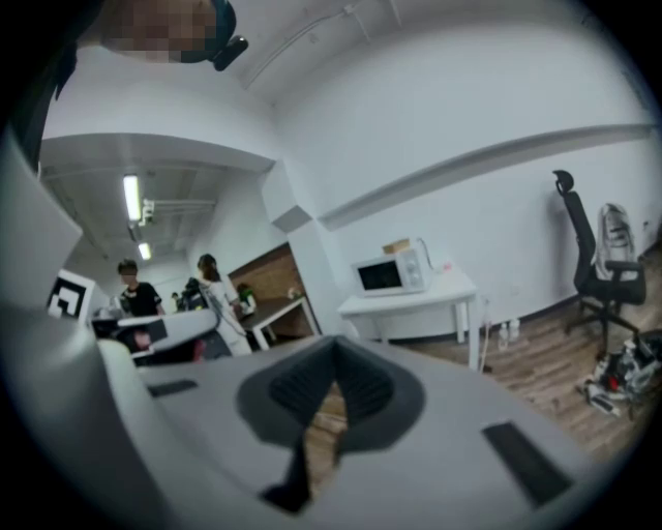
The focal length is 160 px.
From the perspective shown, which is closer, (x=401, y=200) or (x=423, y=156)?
(x=423, y=156)

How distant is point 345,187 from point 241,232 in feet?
5.917

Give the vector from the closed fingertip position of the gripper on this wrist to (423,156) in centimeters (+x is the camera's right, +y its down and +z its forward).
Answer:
(63.7, -78.0, 77.0)

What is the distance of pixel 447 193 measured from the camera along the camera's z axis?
3.176 feet

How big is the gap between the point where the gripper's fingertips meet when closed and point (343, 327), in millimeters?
1521

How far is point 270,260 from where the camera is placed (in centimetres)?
212.7

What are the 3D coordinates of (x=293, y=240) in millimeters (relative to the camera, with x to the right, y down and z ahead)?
(-421, -208, 1577)

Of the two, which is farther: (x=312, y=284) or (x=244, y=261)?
(x=244, y=261)

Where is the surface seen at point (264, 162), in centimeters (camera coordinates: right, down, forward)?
(-65.0, -92.5, 123.9)

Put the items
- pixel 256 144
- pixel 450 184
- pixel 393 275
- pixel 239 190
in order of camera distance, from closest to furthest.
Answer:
pixel 393 275, pixel 450 184, pixel 256 144, pixel 239 190

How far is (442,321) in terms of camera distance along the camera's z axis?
117.5cm

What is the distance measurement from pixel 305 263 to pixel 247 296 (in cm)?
119.3

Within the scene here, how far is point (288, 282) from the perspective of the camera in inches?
80.53

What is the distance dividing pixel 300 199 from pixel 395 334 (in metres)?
1.603

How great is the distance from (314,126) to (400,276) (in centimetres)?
151.2

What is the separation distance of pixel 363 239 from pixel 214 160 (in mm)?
1463

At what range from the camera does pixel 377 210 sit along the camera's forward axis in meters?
1.269

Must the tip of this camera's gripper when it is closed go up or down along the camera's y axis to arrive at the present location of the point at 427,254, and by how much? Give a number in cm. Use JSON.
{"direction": "up", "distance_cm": 9.5}

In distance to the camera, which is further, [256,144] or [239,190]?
[239,190]

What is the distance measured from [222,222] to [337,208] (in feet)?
7.714

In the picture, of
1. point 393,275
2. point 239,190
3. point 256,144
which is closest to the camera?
point 393,275

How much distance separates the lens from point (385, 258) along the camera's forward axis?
2.766ft

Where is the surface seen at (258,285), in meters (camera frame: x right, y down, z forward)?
(-1.271, 0.415, 2.436)

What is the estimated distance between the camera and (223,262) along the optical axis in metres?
2.706

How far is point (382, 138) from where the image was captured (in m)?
0.970

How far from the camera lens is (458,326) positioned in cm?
105.5

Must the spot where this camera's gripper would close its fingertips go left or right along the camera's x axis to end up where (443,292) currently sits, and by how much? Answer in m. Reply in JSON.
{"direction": "right", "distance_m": 0.558}
